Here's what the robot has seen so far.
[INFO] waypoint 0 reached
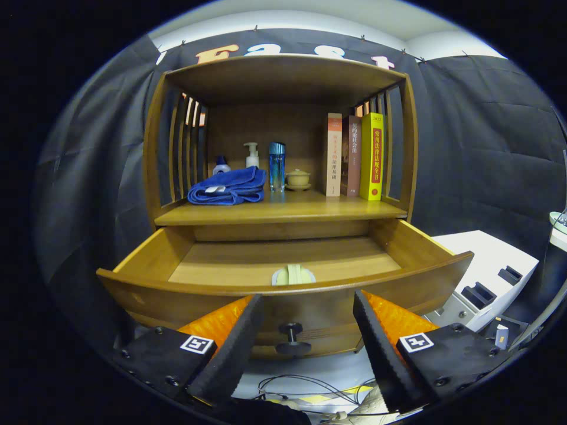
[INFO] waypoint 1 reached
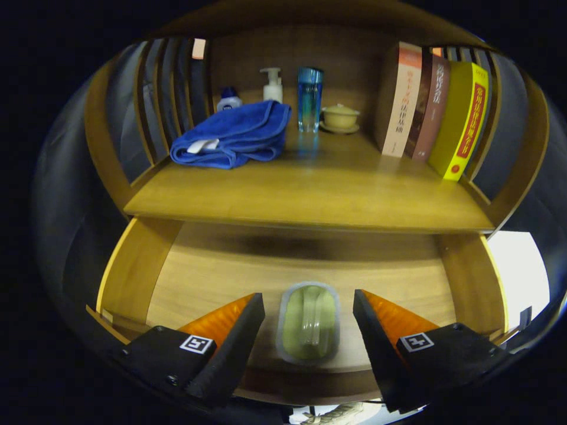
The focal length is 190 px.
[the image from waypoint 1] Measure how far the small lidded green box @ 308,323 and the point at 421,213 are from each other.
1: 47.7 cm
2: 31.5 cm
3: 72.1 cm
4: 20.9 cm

4: 20.9 cm

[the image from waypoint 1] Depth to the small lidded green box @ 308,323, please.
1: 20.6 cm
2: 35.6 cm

1: 20.6 cm

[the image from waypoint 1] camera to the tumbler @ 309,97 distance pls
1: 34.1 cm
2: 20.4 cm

1: 34.1 cm

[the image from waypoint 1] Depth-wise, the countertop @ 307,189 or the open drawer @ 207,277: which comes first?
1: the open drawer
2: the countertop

2: the countertop

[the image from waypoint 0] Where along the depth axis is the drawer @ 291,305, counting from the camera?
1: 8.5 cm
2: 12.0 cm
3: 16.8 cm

3: 16.8 cm

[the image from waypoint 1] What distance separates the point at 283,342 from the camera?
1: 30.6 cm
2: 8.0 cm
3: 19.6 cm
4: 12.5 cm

3: 19.6 cm

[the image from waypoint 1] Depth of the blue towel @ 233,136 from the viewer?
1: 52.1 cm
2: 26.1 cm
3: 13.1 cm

2: 26.1 cm

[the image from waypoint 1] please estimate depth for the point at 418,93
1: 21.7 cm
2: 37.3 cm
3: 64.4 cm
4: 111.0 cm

1: 21.7 cm

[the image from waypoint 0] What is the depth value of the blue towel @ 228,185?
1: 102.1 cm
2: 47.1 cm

2: 47.1 cm

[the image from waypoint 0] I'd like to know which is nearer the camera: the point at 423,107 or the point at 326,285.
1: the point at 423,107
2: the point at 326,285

2: the point at 326,285

